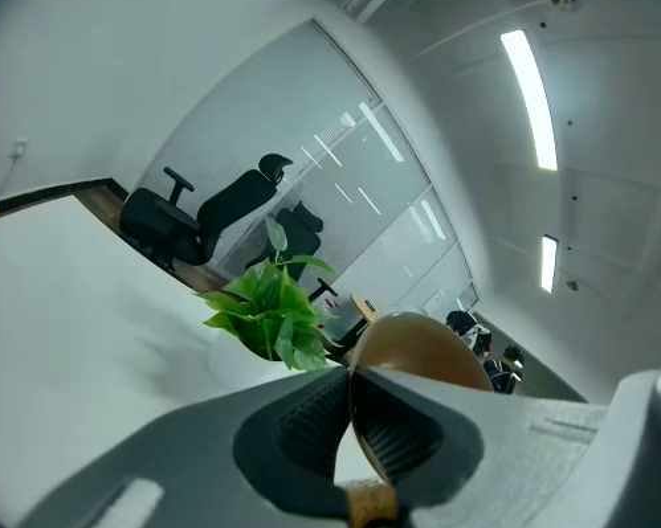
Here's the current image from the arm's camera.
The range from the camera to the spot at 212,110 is 1.333 m.
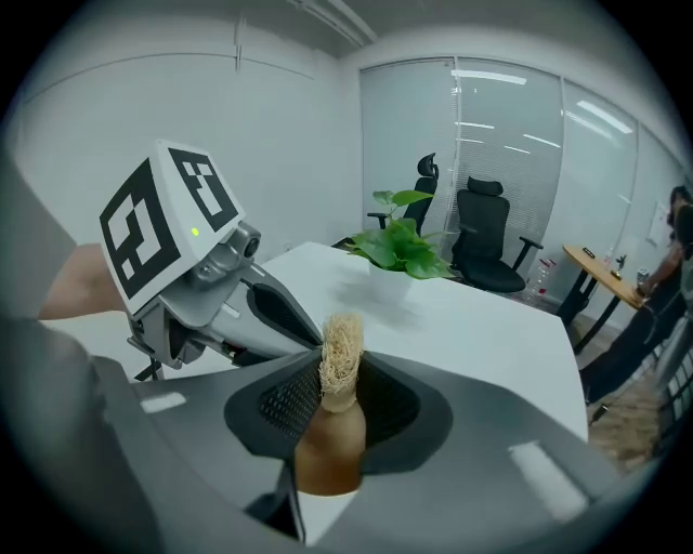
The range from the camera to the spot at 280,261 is 0.532 m.
